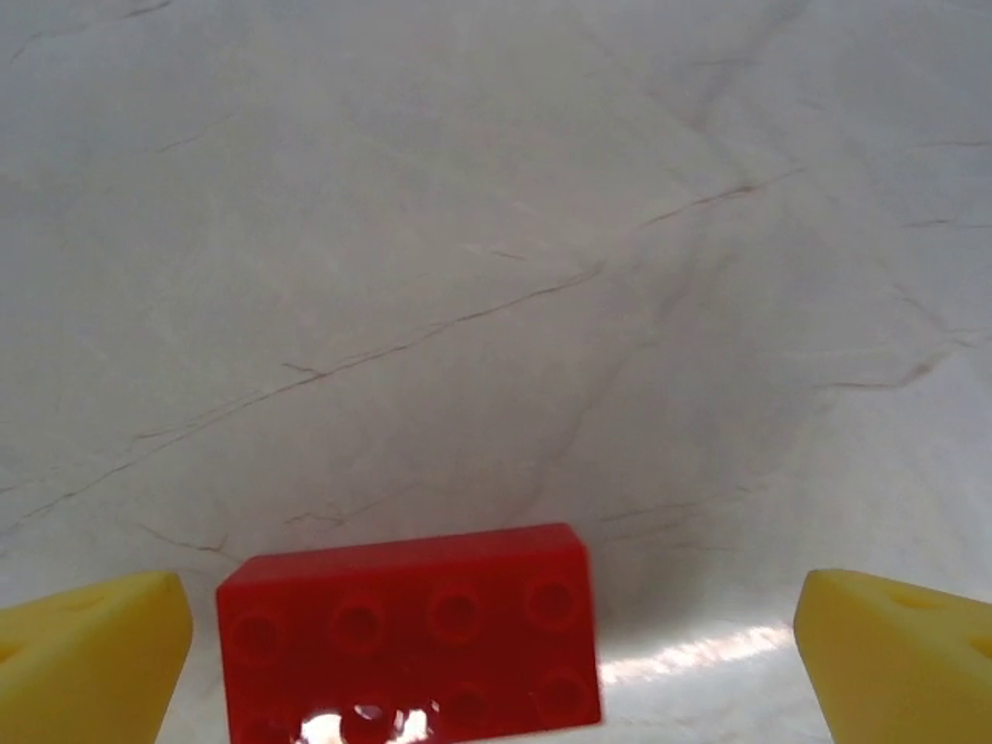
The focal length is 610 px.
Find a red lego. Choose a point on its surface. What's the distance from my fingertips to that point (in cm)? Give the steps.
Where the fingertips would meet: pixel (492, 604), depth: about 9.3 cm
Red lego: pixel (439, 639), depth: about 9.9 cm
Ahead = object depth - fingertip depth = 9.9 - 9.3 = 0.6 cm
Right of the fingertips: about -0.9 cm
Down from the fingertips: about 0.8 cm
Total distance = sqrt(ahead^2 + right^2 + down^2) = sqrt(0.6^2 + (-0.9)^2 + 0.8^2) = 1.3 cm
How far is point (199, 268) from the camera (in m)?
0.119
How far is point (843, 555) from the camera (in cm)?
12.7
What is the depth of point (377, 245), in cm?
12.2
